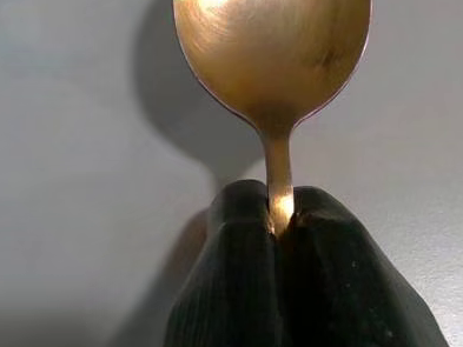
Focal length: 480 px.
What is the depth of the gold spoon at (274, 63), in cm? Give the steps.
Actual span ≈ 3.7 cm
Edges: (189, 63), (357, 63)
Span in pixels = 357 − 189 = 168 px
Distance = focal length × actual span ÷ span in pixels = 480 × 3.7 ÷ 168 = 10.6 cm
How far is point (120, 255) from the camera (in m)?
0.112
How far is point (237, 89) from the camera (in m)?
0.104
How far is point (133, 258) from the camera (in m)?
0.112
